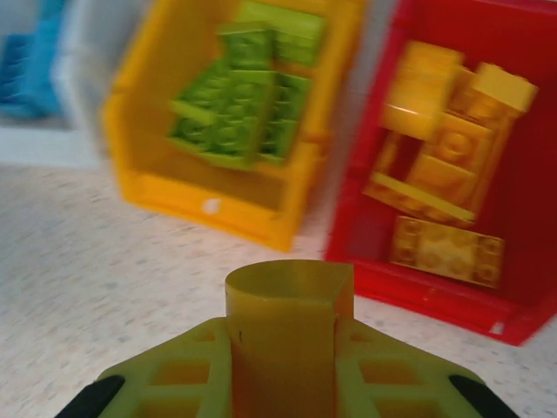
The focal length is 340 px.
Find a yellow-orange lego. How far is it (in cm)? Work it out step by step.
Location: (430, 247)
Opposite edges: (393, 238), (501, 264)
Size in pixels = sqrt((501 - 393)**2 + (264 - 238)**2) = 111 px
Physical size ~ 6.5 cm
Distance from the camera = focal length * physical size / size in pixels = 340 * 6.5 / 111 = 19.9 cm
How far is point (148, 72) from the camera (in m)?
0.21
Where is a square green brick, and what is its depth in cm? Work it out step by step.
Location: (246, 39)
Opposite edges: (224, 46), (272, 46)
Size in pixels = 272 - 224 = 48 px
Physical size ~ 3.5 cm
Distance from the camera = focal length * physical size / size in pixels = 340 * 3.5 / 48 = 24.8 cm
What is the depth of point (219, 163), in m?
0.23
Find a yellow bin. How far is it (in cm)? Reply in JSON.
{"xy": [178, 191], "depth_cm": 21.1}
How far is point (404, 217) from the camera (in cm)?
21.9
